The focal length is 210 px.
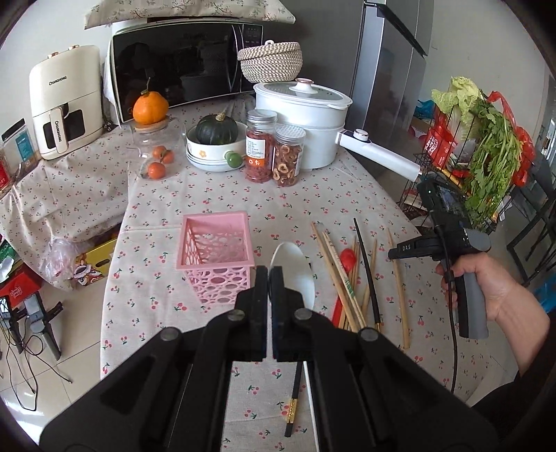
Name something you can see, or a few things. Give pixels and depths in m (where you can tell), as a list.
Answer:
- red spoon (348, 259): 0.314 m
- long handle (379, 155): 0.406 m
- squash (217, 130): 0.424 m
- pink perforated basket (217, 256)
- white spoon (294, 271)

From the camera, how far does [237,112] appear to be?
0.674 meters

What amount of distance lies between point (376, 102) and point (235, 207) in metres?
0.592

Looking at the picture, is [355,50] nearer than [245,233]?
No

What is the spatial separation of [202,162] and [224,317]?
1.347 ft

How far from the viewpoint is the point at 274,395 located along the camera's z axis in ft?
0.587

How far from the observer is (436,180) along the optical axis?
0.224m

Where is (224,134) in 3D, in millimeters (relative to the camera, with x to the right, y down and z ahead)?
(-96, -183, 431)

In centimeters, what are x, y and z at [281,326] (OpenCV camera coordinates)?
(0.5, 4.1, 7.5)

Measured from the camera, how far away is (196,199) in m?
0.400

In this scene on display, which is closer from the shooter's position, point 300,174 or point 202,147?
point 202,147

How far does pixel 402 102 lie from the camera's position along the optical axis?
2.495ft

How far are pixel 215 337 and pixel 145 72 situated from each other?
576mm

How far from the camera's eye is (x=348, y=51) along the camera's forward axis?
1.596ft

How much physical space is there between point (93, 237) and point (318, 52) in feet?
3.124

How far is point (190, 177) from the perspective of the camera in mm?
450

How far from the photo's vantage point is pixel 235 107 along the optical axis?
25.88 inches
